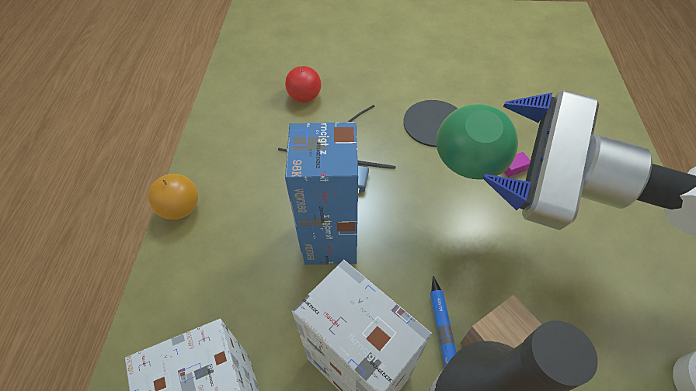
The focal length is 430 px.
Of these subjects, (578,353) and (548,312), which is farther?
(548,312)

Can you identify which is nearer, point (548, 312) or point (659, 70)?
point (548, 312)

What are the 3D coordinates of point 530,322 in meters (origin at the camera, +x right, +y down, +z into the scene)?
(0.192, 0.134, 0.452)

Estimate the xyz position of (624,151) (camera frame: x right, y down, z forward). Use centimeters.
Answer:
(27.6, -4.4, 42.8)

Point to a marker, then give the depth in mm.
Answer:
(442, 322), 498 mm

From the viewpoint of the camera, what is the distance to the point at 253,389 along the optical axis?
43.1cm

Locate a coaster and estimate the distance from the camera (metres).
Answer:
(426,120), 0.700 metres

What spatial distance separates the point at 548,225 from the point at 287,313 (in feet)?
1.03

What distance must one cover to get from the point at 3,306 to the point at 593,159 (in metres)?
1.60

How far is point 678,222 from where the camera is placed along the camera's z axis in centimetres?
44.6

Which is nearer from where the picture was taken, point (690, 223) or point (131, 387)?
point (131, 387)

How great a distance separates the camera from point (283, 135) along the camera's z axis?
0.69 metres

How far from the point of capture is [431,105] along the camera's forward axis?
0.72 metres

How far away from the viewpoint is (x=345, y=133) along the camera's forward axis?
1.428 feet

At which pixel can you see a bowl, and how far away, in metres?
(477, 141), 0.456 metres

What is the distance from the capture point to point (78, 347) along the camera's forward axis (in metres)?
1.23

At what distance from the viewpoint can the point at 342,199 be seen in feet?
1.43

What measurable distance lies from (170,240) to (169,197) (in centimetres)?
6.4

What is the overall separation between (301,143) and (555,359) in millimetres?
299

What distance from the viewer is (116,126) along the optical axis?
1725 millimetres

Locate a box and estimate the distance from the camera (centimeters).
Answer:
(359,333), 34.8 centimeters
